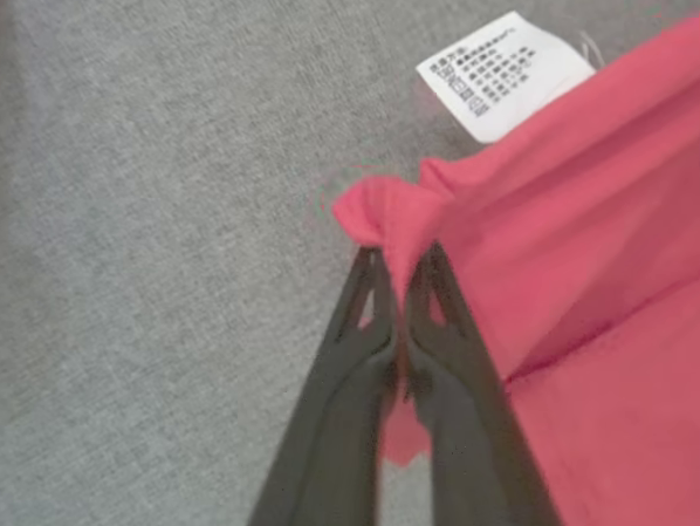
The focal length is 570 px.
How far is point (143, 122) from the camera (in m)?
0.15
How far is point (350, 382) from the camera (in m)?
0.07
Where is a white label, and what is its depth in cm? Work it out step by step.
Position in the image: (500, 73)
Endpoints: (448, 108), (554, 36)
Size in the image = √((554 - 448)² + (108 - 36)²) = 128 px
True size ≈ 3.8 cm
Distance from the camera = focal length × true size / size in the image = 570 × 3.8 / 128 = 16.9 cm
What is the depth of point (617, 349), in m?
0.17
